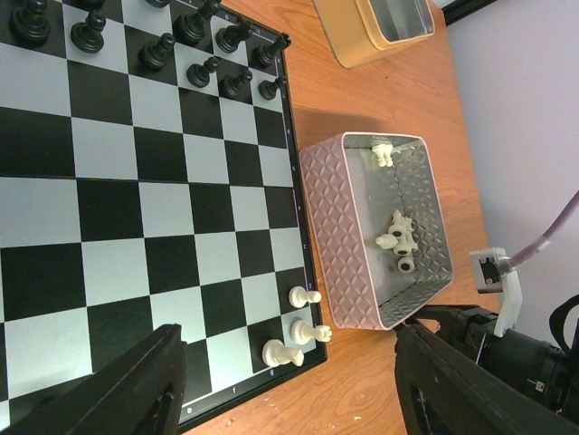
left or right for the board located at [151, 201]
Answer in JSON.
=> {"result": "left"}
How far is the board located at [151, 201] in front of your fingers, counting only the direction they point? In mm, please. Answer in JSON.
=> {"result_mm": 115}
